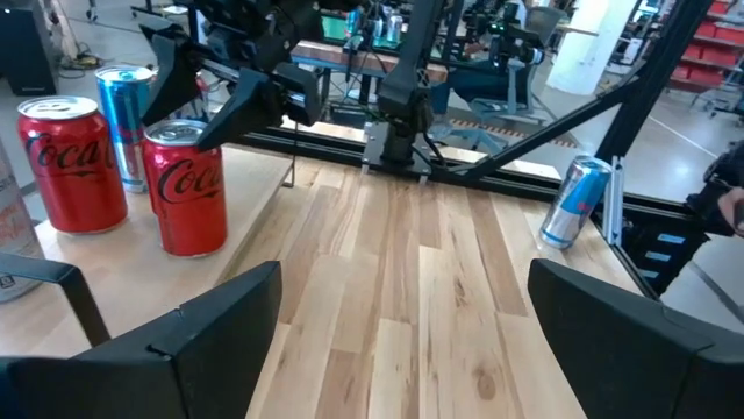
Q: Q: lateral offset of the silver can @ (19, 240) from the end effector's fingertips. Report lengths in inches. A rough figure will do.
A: 11 in left
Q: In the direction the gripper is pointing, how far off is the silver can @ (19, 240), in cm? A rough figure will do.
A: roughly 16 cm
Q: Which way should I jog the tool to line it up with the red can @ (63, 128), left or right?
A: left
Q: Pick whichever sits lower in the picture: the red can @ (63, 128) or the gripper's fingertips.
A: the gripper's fingertips
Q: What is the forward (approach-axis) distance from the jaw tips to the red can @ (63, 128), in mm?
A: roughly 221 mm
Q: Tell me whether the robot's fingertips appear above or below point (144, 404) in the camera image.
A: above
